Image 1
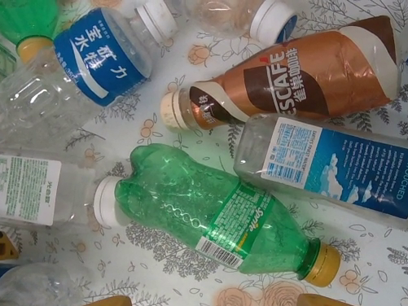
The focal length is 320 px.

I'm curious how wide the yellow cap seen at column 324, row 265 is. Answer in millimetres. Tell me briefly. Just about 17 mm.
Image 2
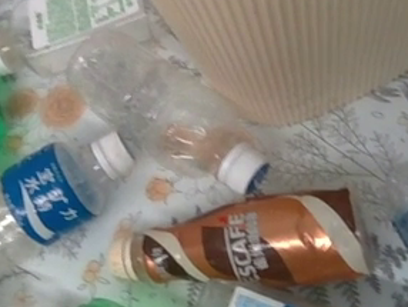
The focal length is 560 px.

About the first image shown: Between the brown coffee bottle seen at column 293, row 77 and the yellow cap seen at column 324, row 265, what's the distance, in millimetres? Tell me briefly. I'd say 123 mm.
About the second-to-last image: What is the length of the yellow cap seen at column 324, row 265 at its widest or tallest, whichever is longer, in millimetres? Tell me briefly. About 29 mm.
